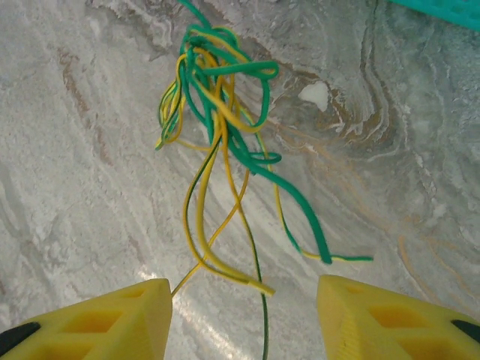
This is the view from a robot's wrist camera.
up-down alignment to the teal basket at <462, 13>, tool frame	up: 9 centimeters
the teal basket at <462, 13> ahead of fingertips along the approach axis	12 centimeters
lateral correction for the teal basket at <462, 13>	right: 13 centimeters
